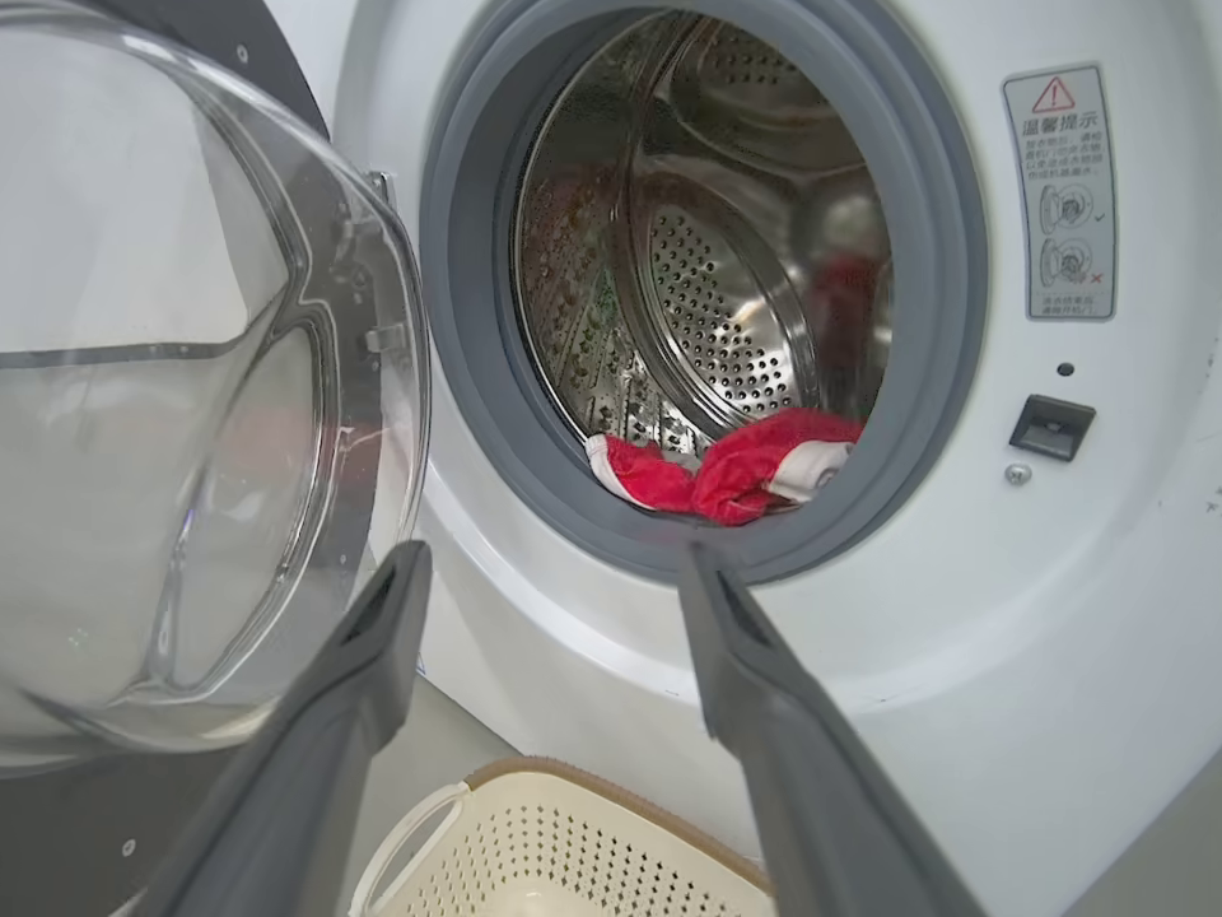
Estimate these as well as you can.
Along its longest axis, the grey warning sticker near column 1060, row 192 measures 0.08 m.
The scene depth at the grey warning sticker near column 1060, row 192 is 0.21 m.
